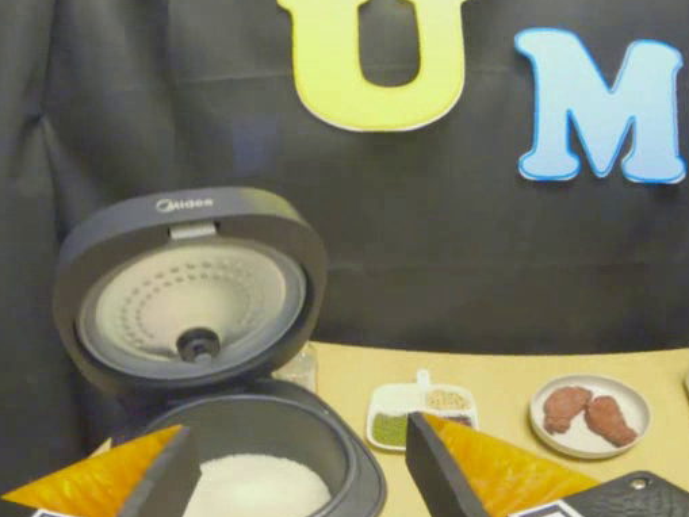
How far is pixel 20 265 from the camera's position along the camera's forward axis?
2.379 ft

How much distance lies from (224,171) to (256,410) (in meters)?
0.539

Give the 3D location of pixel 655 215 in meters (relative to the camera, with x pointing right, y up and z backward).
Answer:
(0.627, 0.080, -0.700)

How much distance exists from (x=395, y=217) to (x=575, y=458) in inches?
22.27

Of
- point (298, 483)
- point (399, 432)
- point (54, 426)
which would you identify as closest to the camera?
point (298, 483)

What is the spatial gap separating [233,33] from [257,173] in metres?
0.325

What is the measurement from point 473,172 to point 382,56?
0.941 feet

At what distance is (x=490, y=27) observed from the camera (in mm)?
643

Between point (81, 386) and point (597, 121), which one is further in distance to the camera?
point (81, 386)

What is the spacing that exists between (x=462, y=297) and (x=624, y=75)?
1.913ft

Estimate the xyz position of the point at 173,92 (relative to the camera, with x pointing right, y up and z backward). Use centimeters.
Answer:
(-33.9, 37.7, -76.3)

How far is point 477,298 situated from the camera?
0.809 meters

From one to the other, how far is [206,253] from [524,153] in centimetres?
61.0

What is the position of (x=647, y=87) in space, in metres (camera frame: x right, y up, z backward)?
(0.588, 0.345, -0.610)

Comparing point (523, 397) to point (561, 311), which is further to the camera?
point (561, 311)

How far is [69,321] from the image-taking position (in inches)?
11.68

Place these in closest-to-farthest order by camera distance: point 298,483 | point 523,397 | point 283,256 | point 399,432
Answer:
point 283,256
point 298,483
point 399,432
point 523,397

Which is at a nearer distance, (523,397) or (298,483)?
(298,483)

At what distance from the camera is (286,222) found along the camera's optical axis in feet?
1.075

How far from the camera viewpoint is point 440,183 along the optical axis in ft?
2.473

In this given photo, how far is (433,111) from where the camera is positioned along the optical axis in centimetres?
70.3

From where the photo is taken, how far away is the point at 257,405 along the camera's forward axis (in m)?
0.458

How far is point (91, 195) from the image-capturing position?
2.711 feet
